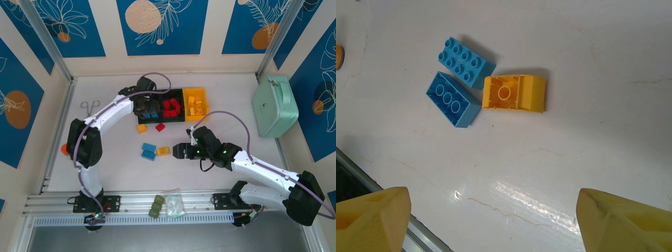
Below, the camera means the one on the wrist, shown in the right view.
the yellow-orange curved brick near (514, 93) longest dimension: 0.06 metres
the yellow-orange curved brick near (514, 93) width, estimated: 0.03 metres
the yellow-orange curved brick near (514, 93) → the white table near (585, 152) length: 0.08 metres
